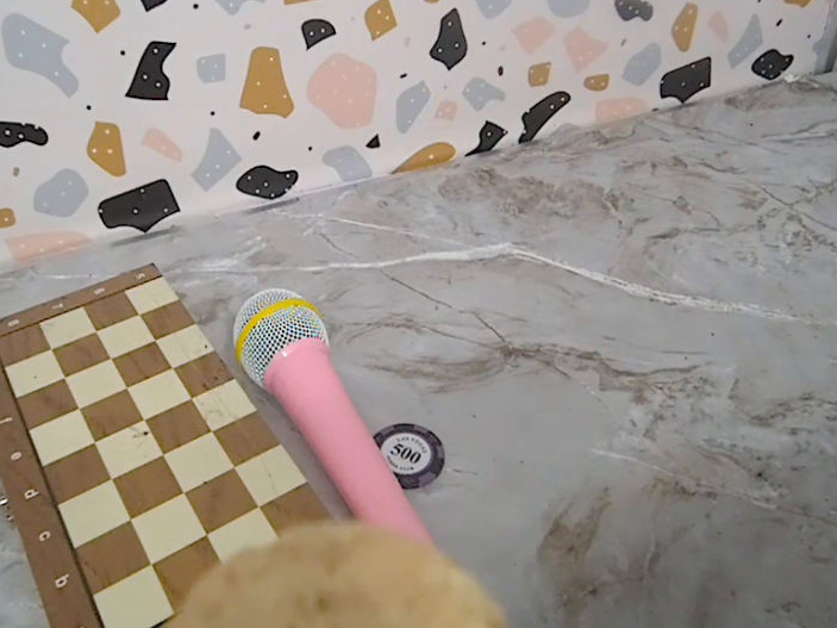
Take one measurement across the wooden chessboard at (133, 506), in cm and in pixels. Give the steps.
True span ≈ 12.1 cm
Edge pixels: (24, 547), (286, 451)
Span in pixels = √((286 - 24)² + (547 - 451)²) = 279 px
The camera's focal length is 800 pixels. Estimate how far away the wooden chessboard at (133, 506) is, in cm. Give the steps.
Depth = focal length · true span / span in pixels = 800 · 12.1 / 279 = 34.7 cm
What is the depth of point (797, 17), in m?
0.735
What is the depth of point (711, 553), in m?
0.366
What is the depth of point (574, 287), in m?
0.512
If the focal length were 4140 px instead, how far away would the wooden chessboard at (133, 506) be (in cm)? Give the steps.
Depth = focal length · true span / span in pixels = 4140 · 12.1 / 279 = 179.5 cm
